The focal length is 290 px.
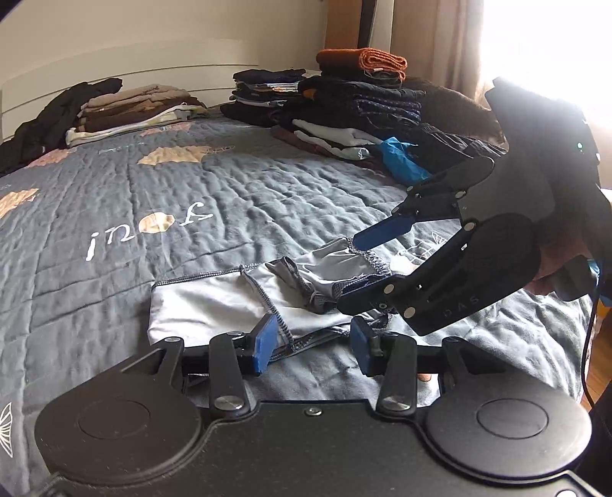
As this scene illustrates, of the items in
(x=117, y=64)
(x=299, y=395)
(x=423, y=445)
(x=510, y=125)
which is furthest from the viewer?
(x=117, y=64)

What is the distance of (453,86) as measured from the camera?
1.162 m

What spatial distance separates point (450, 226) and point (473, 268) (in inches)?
12.84

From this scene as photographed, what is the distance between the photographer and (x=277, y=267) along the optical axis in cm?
27.4

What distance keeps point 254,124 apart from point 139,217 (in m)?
0.870

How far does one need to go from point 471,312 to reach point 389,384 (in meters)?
0.090

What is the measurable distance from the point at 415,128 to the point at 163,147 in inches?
28.41

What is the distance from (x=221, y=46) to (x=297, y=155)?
4.555ft

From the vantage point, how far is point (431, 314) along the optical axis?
0.143 m

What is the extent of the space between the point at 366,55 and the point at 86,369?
0.813 metres

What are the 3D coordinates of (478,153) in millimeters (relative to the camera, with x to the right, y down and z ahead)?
(342, -206, 497)

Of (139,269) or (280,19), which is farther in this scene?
(280,19)

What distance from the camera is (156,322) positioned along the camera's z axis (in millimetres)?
209

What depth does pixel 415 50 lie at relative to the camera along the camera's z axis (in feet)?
4.217

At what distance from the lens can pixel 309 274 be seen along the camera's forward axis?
10.56 inches

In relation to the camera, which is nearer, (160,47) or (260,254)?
(260,254)

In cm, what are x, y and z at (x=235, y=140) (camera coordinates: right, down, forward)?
(-24.0, -34.8, 82.0)

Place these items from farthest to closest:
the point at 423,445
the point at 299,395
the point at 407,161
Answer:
the point at 407,161, the point at 299,395, the point at 423,445

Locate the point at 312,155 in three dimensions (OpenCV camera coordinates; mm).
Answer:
(-1, -244, 694)

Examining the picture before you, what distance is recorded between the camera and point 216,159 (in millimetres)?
642

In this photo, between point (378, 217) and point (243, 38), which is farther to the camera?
point (243, 38)

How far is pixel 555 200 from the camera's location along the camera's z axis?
104mm

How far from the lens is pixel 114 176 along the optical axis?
0.534 meters
